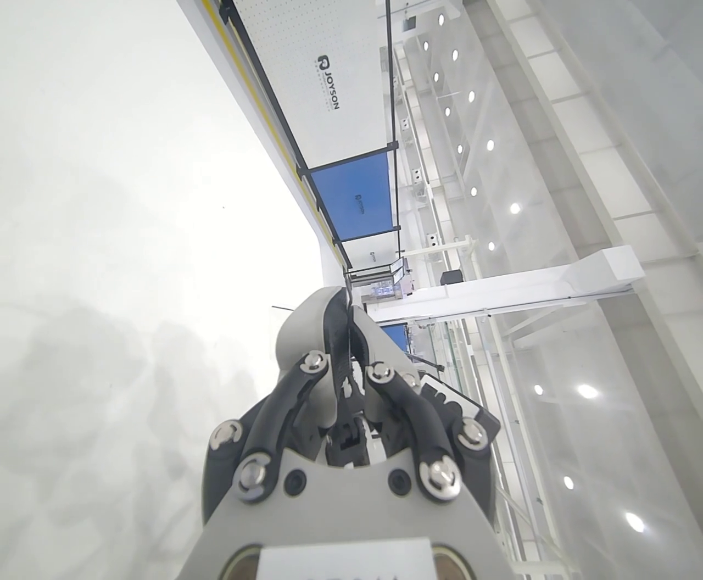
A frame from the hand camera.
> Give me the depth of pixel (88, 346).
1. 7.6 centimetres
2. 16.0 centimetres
2
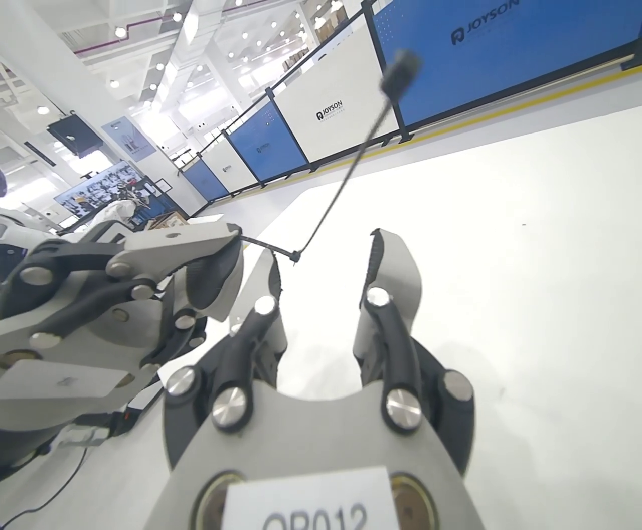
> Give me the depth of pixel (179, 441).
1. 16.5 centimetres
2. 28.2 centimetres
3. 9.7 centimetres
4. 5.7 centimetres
4
